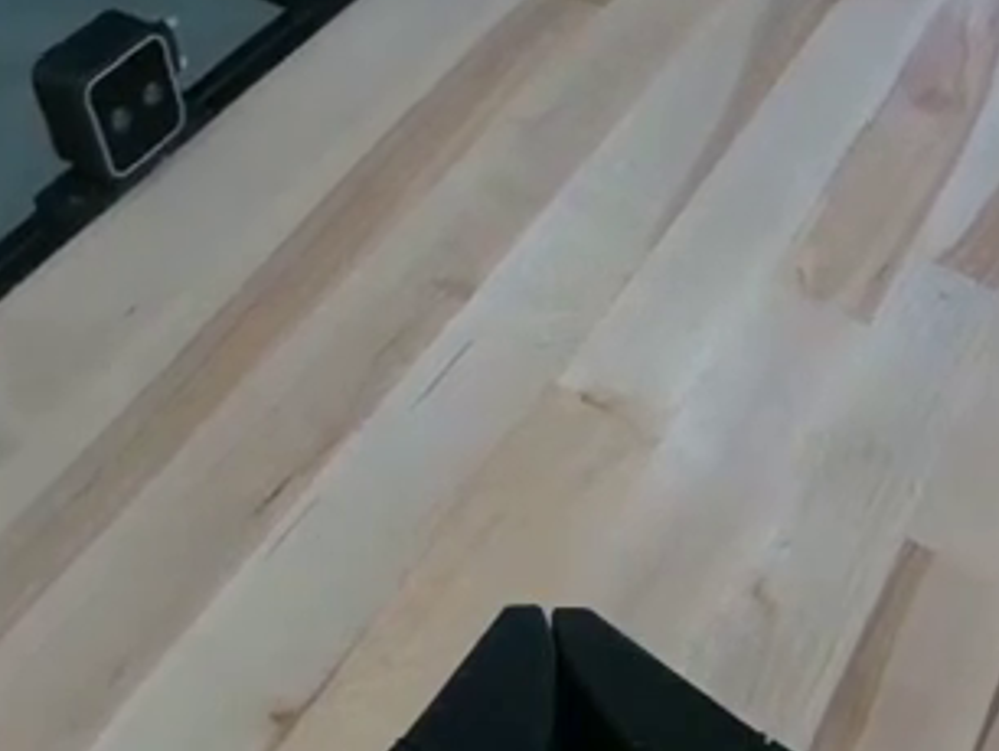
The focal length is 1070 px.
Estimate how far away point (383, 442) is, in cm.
36.4
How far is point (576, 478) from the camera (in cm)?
36.1
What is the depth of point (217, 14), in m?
0.481
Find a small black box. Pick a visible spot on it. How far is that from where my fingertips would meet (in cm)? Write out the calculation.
Where the fingertips would meet: at (571, 670), depth ≈ 10.9 cm
Small black box: at (109, 93), depth ≈ 38.4 cm
Ahead = object depth - fingertip depth = 38.4 - 10.9 = 27.5 cm
Right of the fingertips ≈ -14.0 cm
Down from the fingertips ≈ -16.2 cm
Total distance = √(ahead² + right² + down²) = √(27.5² + (-14.0)² + (-16.2)²) = 34.9 cm
